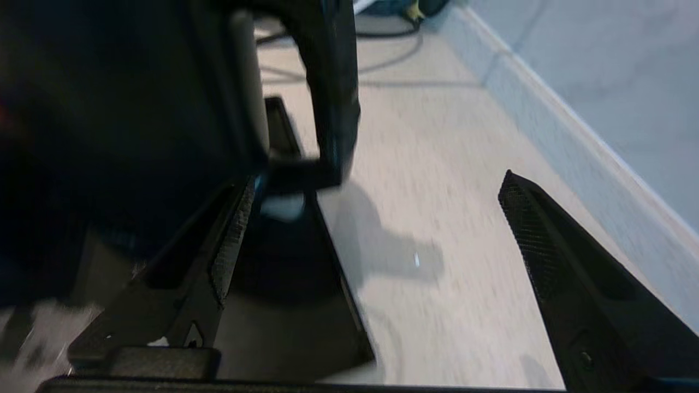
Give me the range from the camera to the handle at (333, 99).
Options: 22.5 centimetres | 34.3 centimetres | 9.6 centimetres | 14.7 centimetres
14.7 centimetres
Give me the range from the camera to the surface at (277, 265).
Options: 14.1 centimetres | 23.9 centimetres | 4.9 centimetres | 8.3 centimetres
23.9 centimetres
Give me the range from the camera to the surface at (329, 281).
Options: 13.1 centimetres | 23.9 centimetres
23.9 centimetres
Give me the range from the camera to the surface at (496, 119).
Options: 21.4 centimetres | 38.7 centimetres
38.7 centimetres
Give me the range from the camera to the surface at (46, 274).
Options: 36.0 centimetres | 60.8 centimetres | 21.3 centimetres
21.3 centimetres
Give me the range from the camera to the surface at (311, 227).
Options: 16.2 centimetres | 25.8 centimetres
25.8 centimetres
